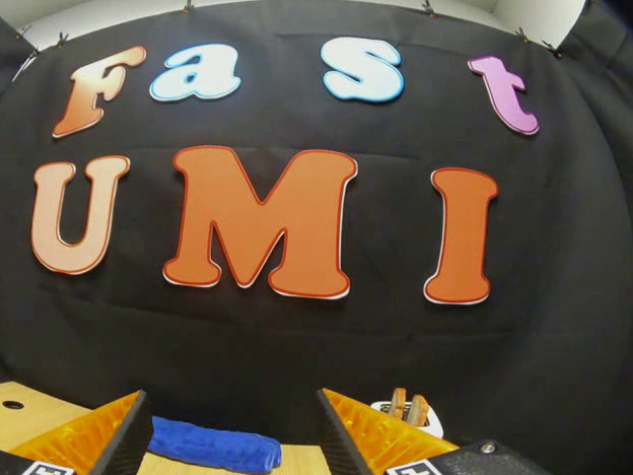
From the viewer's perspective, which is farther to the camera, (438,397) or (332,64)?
(332,64)

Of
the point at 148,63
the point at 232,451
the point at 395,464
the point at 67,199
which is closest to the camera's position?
the point at 395,464

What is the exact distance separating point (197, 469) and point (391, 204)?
695mm

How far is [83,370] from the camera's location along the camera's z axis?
539mm

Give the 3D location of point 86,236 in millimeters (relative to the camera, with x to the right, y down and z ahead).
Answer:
(-500, -7, 586)

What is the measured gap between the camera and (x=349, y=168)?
64.9cm

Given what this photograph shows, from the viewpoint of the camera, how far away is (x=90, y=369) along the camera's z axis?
542 mm

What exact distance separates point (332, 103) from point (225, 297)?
54.4 centimetres

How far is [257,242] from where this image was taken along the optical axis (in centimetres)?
60.5

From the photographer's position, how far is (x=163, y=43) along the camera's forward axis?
2.499 ft

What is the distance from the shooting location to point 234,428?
582 millimetres

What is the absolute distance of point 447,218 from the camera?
0.637 m

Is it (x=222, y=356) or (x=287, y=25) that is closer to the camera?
(x=222, y=356)

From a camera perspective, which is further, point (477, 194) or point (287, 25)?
point (287, 25)

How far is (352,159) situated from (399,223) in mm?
173

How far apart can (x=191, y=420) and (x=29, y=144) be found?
957mm

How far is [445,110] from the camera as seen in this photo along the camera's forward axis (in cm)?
71.6

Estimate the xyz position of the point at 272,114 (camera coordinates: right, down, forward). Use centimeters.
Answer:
(-8.5, -31.7, 68.5)

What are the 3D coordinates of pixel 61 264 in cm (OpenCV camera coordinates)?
(-56.7, 6.4, 56.5)

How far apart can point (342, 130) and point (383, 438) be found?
2.220 ft

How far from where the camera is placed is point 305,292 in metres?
0.592

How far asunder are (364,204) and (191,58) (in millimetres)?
660

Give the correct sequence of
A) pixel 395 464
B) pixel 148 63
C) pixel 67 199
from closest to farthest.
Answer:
pixel 395 464 < pixel 67 199 < pixel 148 63
